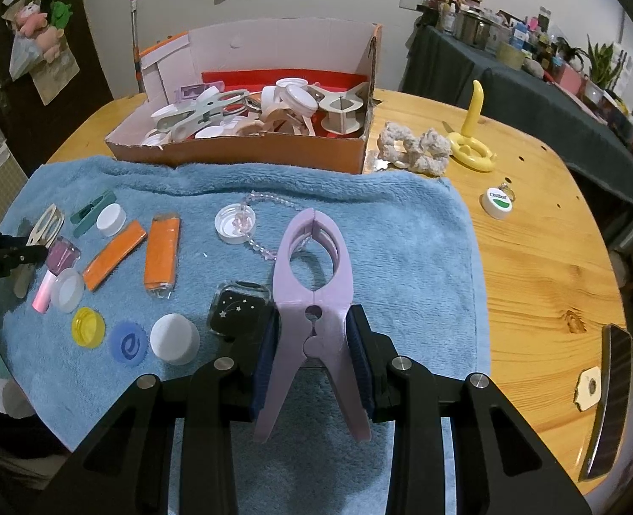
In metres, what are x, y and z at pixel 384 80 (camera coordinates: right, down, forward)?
(0.333, -0.841, 1.024)

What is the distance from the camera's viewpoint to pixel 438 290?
0.532 feet

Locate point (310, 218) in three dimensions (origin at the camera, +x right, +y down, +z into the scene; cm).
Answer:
(-0.3, -1.9, 12.8)

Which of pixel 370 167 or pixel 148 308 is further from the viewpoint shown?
pixel 370 167

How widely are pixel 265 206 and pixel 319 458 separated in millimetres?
175

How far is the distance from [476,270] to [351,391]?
13.5 cm

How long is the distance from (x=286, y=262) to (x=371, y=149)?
0.181m

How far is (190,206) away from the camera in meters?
0.197

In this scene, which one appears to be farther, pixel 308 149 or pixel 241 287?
pixel 308 149

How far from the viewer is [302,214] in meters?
0.129

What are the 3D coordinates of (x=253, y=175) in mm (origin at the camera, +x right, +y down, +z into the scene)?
(-48, -62, 190)

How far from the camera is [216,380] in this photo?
6.9 centimetres

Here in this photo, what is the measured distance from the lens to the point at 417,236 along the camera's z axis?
7.28 inches

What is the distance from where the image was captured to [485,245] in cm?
18.7

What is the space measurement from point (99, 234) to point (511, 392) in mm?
362

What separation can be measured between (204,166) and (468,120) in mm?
288

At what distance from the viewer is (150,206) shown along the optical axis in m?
0.199

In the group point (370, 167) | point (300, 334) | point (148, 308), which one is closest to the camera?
point (300, 334)

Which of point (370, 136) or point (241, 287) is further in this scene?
point (370, 136)

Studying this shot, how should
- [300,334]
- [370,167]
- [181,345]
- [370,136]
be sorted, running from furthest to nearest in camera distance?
1. [370,136]
2. [370,167]
3. [181,345]
4. [300,334]

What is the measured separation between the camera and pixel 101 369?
12.6 centimetres

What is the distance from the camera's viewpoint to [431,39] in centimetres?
61.5

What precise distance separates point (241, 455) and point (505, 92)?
74.4 centimetres
